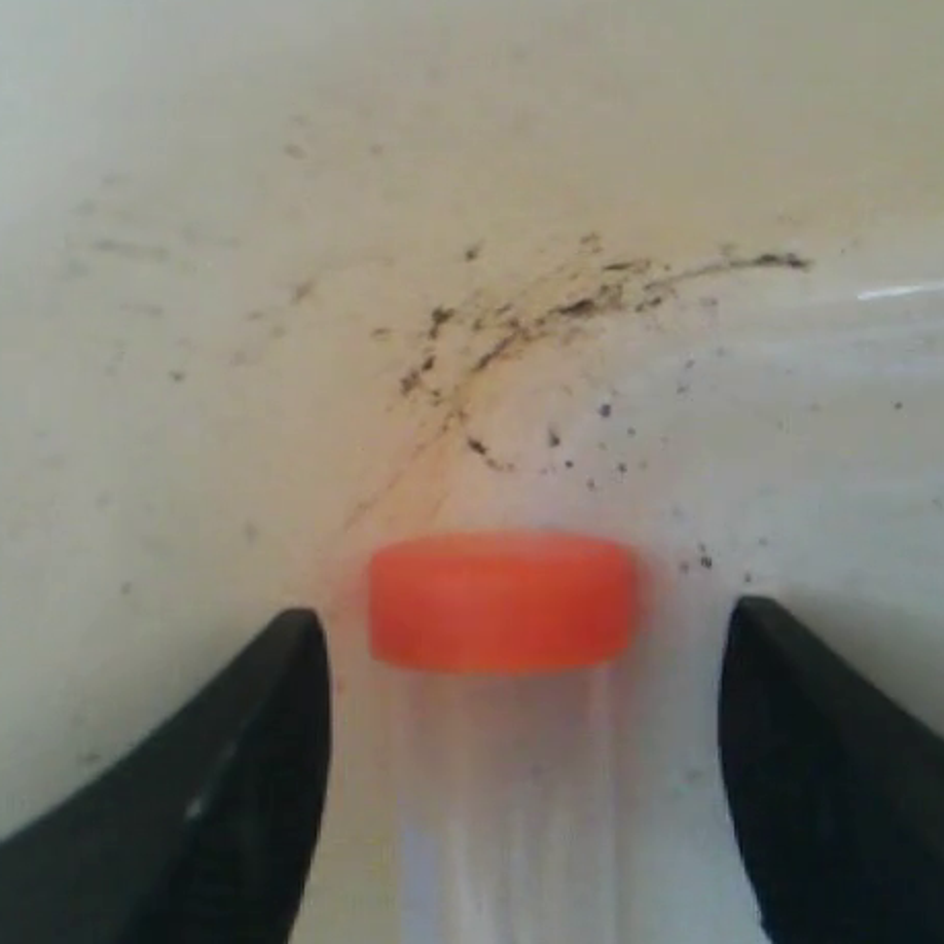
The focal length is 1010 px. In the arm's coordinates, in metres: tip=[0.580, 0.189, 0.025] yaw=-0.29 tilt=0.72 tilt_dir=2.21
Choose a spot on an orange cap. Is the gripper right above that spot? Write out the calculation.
Orange cap: pixel (461, 603)
Where the gripper would land: (521, 674)
Gap right in the picture: about 0.000 m
Gap up in the picture: about 0.009 m
Picture right, in the arm's axes = (cos(yaw), sin(yaw)) = (cos(-0.29), sin(-0.29)) = (0.958, -0.286)
Picture up, in the arm's axes = (-sin(yaw), cos(yaw)) = (0.286, 0.958)
Move = gap right * picture right + gap up * picture up = 0.000 * (0.958, -0.286) + 0.009 * (0.286, 0.958) = (0.003, 0.009) m
Target = tip + move = (0.580, 0.189) + (0.003, 0.009) = (0.583, 0.198) m
Distance to move = sqrt(0.003^2 + 0.009^2) = 0.009 m
Lined up (within 0.02 m)? 0.009 < 0.02, so yes
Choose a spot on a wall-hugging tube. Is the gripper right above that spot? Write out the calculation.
Wall-hugging tube: pixel (498, 630)
Where the gripper would land: (521, 674)
Gap right in the picture: about 0.004 m
Gap up in the picture: about 0.007 m
Picture right, in the arm's axes = (cos(yaw), sin(yaw)) = (cos(-0.29), sin(-0.29)) = (0.958, -0.286)
Picture up, in the arm's axes = (-sin(yaw), cos(yaw)) = (0.286, 0.958)
Move = gap right * picture right + gap up * picture up = 0.004 * (0.958, -0.286) + 0.007 * (0.286, 0.958) = (0.006, 0.006) m
Target = tip + move = (0.580, 0.189) + (0.006, 0.006) = (0.586, 0.195) m
Distance to move = sqrt(0.006^2 + 0.006^2) = 0.008 m
Lined up (within 0.02 m)? 0.008 < 0.02, so yes
